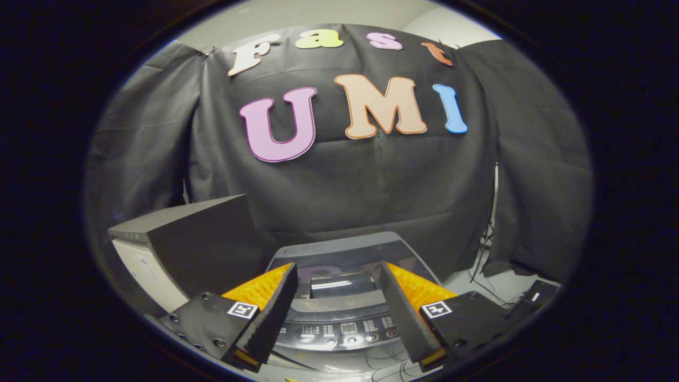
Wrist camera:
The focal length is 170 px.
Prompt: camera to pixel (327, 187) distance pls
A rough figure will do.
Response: Roughly 24 inches.

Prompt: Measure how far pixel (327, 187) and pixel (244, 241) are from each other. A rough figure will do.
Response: Somewhere around 14 inches.

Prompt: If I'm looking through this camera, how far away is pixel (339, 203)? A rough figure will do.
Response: About 24 inches from the camera.

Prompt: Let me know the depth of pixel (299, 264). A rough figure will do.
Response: Roughly 15 inches.

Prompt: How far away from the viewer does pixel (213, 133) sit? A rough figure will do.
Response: The camera is 20 inches from pixel (213, 133).

